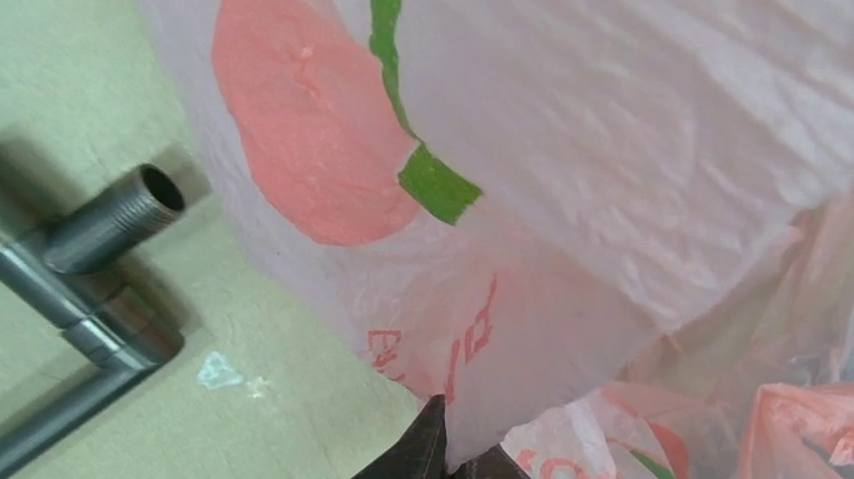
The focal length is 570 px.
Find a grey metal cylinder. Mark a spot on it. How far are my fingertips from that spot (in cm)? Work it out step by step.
Where the fingertips would meet: at (457, 409), depth ≈ 14.8 cm
Grey metal cylinder: at (133, 210), depth ≈ 17.7 cm
Forward = object depth - fingertip depth = 17.7 - 14.8 = 2.9 cm
Right of the fingertips ≈ -10.3 cm
Down from the fingertips ≈ -5.7 cm
Total distance = sqrt(forward^2 + right^2 + down^2) = sqrt(2.9^2 + (-10.3)^2 + (-5.7)^2) = 12.1 cm
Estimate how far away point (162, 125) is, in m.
0.195
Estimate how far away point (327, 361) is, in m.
0.246
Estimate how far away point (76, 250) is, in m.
0.180
